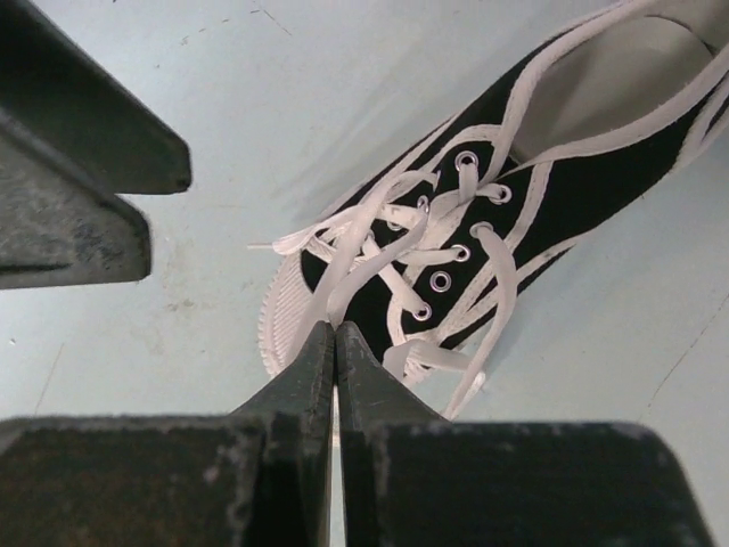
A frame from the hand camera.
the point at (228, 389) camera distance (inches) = 11
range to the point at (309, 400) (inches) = 3
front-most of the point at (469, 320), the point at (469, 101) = point at (469, 320)
